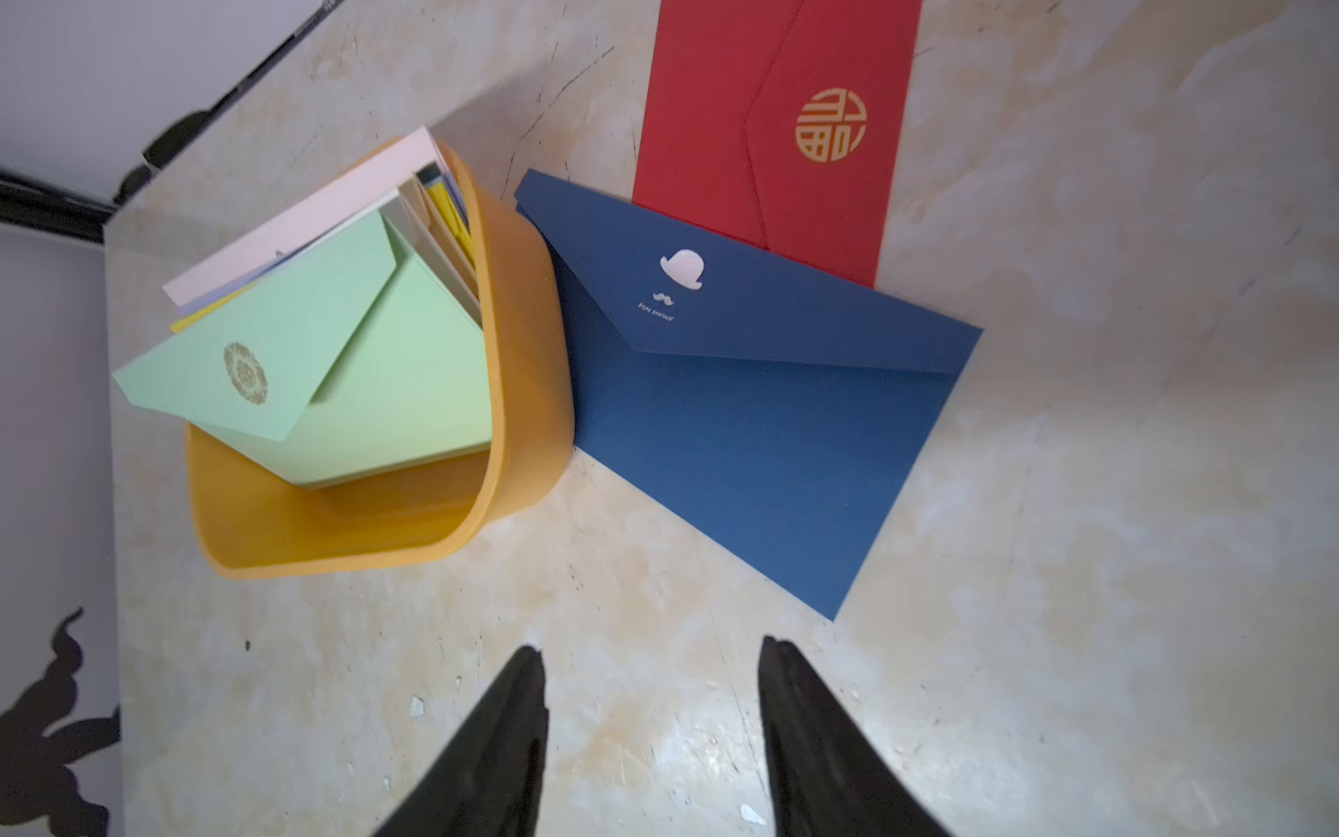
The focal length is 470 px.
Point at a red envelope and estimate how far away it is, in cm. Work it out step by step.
Location: (778, 79)
Edges: (647, 102), (896, 143)
Apparent span = √((896 - 647)² + (143 - 102)²) = 252 px
Physical span ≈ 11.2 cm
Distance = focal length · physical span / apparent span = 470 · 11.2 / 252 = 20.9 cm
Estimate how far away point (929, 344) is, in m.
0.163
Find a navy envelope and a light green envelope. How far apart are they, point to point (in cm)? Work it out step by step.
Navy envelope: pixel (760, 390), depth ≈ 19.3 cm
Light green envelope: pixel (332, 373), depth ≈ 21.2 cm
Gap in the image plane ≈ 18.9 cm
Depth gap = 21.2 - 19.3 = 1.9 cm
Total distance = √(gap in the image plane² + depth gap²) = √(18.9² + 1.9²) = 19.0 cm
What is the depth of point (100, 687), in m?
0.501
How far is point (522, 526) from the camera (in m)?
0.249
